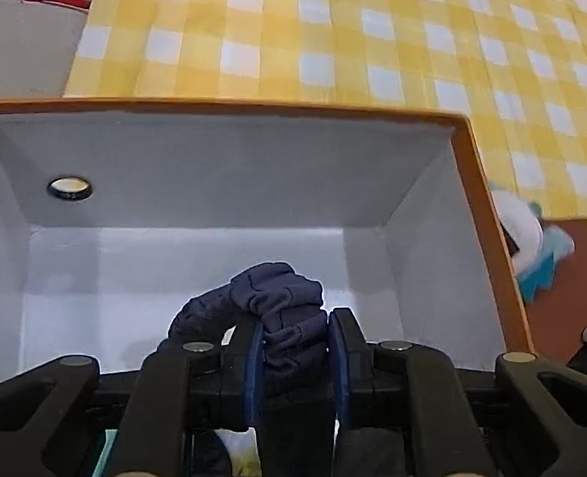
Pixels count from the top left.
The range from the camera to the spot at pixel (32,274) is 28.8 centimeters.
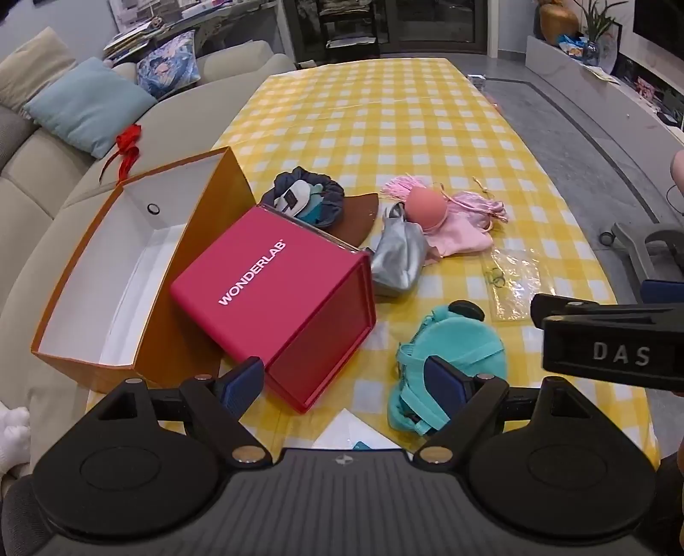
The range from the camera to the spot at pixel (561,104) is 140.9 centimeters.
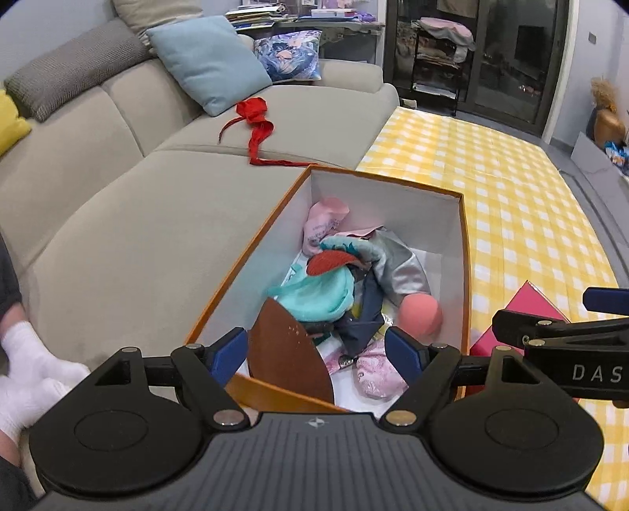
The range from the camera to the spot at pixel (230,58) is 86.6 centimeters.
